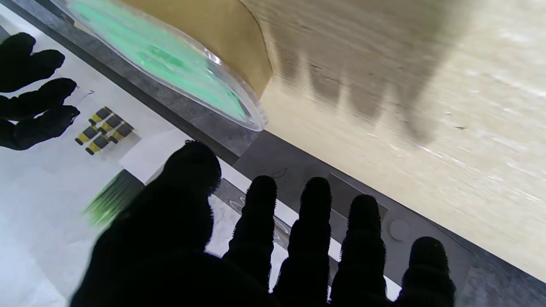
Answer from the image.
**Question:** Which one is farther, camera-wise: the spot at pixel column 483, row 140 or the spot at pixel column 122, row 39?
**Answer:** The spot at pixel column 122, row 39

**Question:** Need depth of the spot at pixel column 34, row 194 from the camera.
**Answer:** 48.5 cm

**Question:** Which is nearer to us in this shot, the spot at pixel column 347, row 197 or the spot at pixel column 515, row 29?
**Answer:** The spot at pixel column 515, row 29

